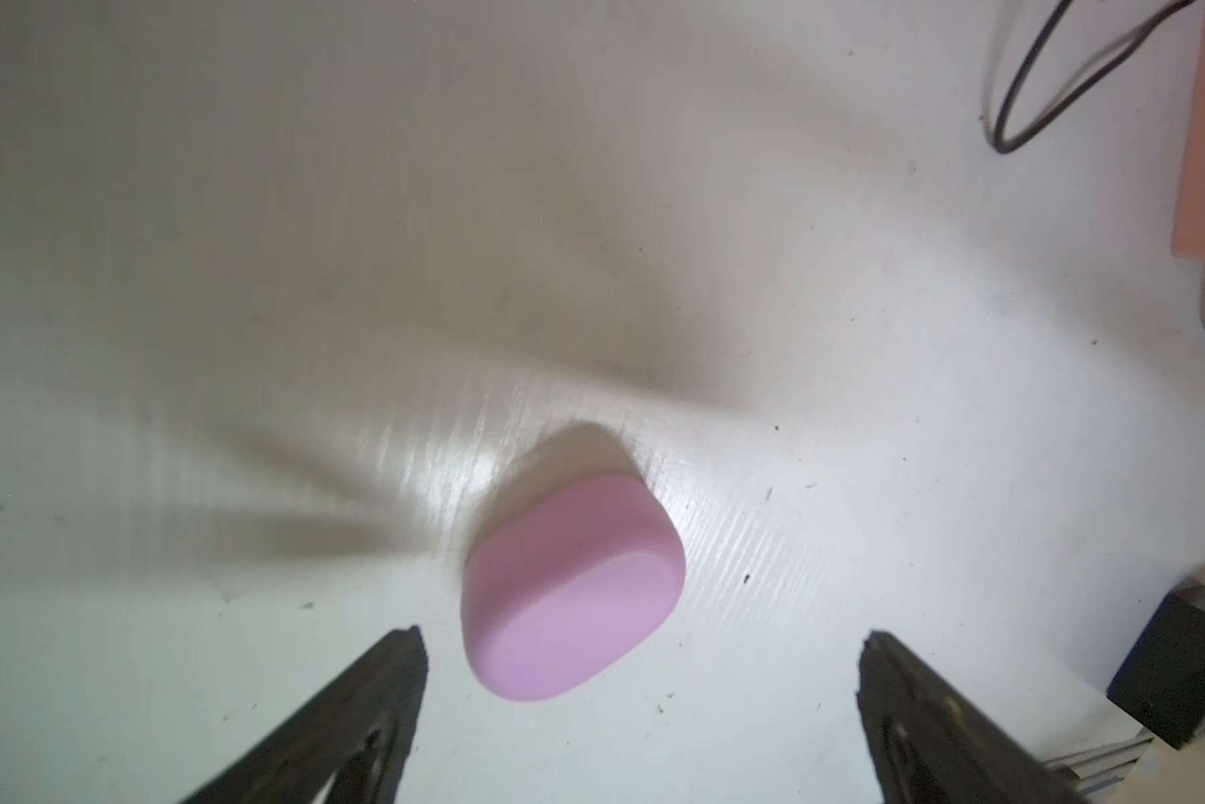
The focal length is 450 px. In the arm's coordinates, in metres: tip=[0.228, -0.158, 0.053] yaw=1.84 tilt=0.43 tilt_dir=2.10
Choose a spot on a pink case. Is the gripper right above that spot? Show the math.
Pink case: at (573, 579)
Where the gripper would land: (612, 595)
Offset right in the image ≈ -0.010 m
Offset up in the image ≈ 0.007 m
Image right, in the arm's axes = (cos(yaw), sin(yaw)) = (cos(1.84), sin(1.84)) = (-0.266, 0.964)
Image up, in the arm's axes = (-sin(yaw), cos(yaw)) = (-0.964, -0.266)
Move = offset right × image right + offset up × image up = -0.010 × (-0.266, 0.964) + 0.007 × (-0.964, -0.266) = (-0.004, -0.012) m
New position = tip + move = (0.228, -0.158) + (-0.004, -0.012) = (0.224, -0.170) m
Distance to move = √((-0.004)² + (-0.012)²) = 0.013 m
Lined up (within 0.02 m)? 0.013 < 0.02, so yes
